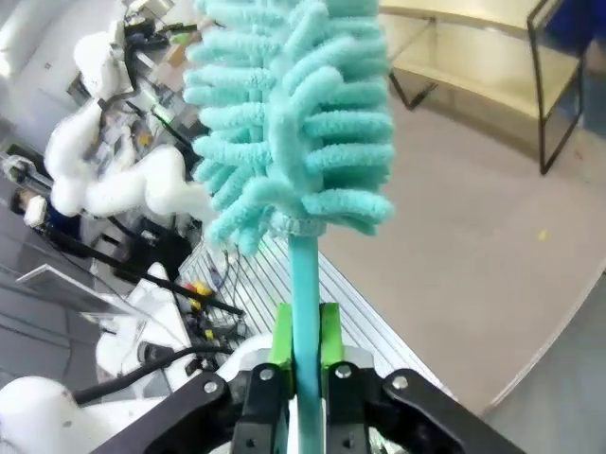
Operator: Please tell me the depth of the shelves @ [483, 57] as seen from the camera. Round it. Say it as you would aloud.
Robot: Twenty-two inches.
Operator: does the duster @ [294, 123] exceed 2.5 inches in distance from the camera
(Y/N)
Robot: Y.
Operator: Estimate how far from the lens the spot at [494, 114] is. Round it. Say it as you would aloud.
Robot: Twenty-seven inches.
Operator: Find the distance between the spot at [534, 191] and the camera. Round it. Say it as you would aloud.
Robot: Twenty-two inches.
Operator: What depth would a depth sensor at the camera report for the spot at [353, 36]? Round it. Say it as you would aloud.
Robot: Four inches.
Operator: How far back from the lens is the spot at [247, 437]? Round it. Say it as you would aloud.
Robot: Three inches.
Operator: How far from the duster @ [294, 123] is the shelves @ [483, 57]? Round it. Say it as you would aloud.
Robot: Twenty-seven inches.
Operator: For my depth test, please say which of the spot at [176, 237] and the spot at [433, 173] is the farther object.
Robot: The spot at [176, 237].
